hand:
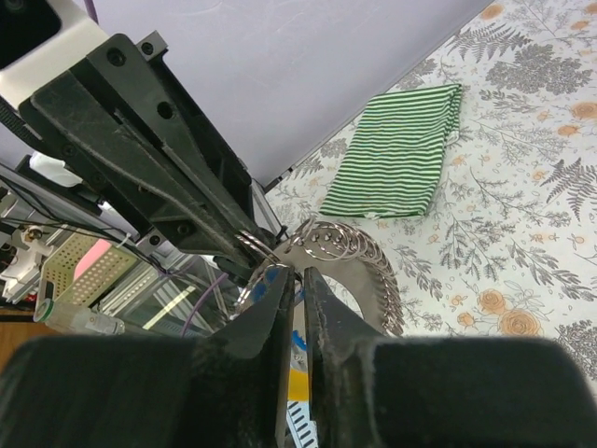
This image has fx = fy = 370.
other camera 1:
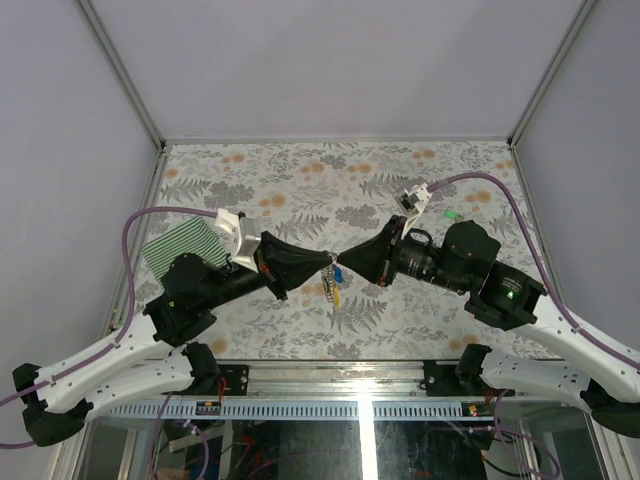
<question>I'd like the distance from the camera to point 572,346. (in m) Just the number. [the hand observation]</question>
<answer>0.380</answer>
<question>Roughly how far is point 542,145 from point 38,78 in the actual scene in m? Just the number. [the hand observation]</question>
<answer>0.579</answer>
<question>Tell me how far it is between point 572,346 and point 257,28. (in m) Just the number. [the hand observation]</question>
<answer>0.665</answer>
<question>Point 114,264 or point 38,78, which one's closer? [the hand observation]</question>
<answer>point 38,78</answer>
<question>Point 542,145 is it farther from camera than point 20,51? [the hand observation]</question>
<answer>yes</answer>
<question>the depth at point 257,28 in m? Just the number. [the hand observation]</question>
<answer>0.653</answer>
